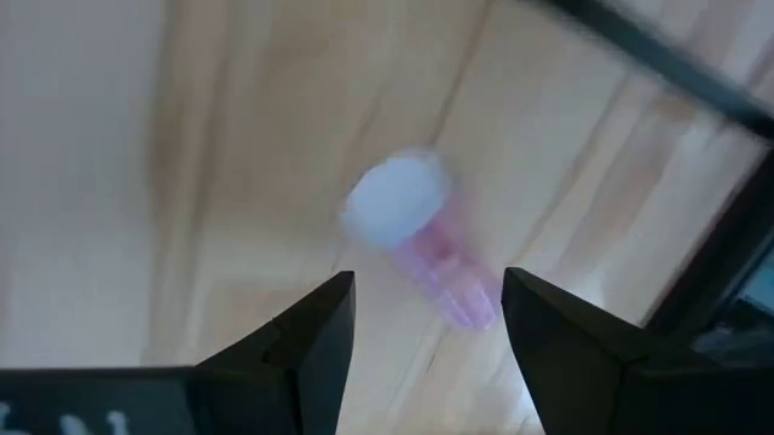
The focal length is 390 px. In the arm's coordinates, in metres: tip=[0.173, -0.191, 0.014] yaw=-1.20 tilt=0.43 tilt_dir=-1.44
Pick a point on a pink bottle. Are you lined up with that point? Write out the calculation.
Pink bottle: pixel (417, 236)
Spot straight below the gripper: (397, 248)
Gap right in the image ≈ 0.008 m
Gap up in the image ≈ 0.003 m
Image right, in the arm's axes = (cos(yaw), sin(yaw)) = (cos(-1.20), sin(-1.20)) = (0.362, -0.932)
Image up, in the arm's axes = (-sin(yaw), cos(yaw)) = (0.932, 0.362)
Move = gap right × image right + gap up × image up = 0.008 × (0.362, -0.932) + 0.003 × (0.932, 0.362) = (0.006, -0.006) m
Goal = tip + move = (0.173, -0.191) + (0.006, -0.006) = (0.179, -0.197) m
Distance to move = √(0.006² + (-0.006)²) = 0.008 m
Lined up (within 0.02 m)? 0.008 < 0.02, so yes
